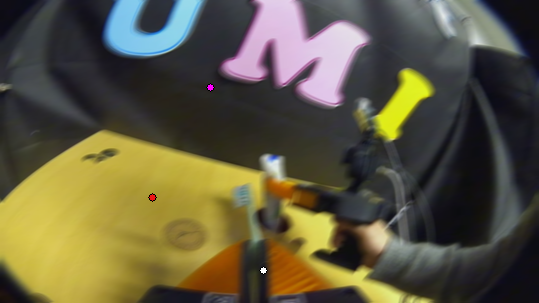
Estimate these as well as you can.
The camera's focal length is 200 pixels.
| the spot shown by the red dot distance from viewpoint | 403 millimeters |
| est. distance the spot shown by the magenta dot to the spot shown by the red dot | 358 millimeters |
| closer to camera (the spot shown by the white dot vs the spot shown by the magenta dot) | The spot shown by the white dot |
